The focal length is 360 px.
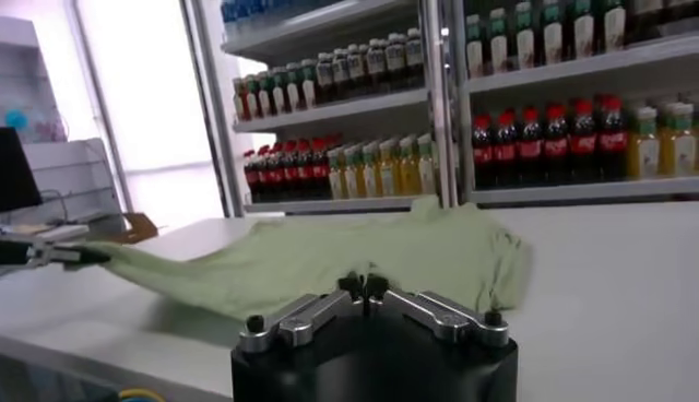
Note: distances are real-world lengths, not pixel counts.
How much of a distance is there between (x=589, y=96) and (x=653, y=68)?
0.623 ft

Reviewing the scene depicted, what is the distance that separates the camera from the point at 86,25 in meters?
2.733

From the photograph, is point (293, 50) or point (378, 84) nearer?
point (378, 84)

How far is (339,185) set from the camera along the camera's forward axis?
4.660 ft

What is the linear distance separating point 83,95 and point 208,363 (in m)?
3.447

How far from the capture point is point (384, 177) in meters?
1.333

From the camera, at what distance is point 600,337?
1.083 ft

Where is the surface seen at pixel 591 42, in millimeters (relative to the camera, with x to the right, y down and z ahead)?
(671, -460, 1012)

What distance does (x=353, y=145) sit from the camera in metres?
1.450

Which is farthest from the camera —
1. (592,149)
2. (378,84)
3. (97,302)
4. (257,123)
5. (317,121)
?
(317,121)

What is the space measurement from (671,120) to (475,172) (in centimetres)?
51.6

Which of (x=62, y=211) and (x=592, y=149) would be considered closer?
(x=592, y=149)

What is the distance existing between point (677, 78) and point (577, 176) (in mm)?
511

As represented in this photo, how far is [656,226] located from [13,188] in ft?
7.301

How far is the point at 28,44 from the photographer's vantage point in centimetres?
296.9

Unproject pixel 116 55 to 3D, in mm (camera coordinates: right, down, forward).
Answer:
(-1778, -1123, 2691)

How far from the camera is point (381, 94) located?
131.6 centimetres

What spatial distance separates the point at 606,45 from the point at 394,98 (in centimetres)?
61.9

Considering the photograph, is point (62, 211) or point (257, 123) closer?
point (257, 123)

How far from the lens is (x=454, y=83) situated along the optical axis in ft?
3.760

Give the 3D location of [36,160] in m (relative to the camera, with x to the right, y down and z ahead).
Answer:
(-2.481, -0.353, 2.811)

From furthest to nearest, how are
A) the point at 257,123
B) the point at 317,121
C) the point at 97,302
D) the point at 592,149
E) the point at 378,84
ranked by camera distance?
the point at 317,121 → the point at 257,123 → the point at 378,84 → the point at 592,149 → the point at 97,302

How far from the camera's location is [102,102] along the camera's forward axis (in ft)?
9.468
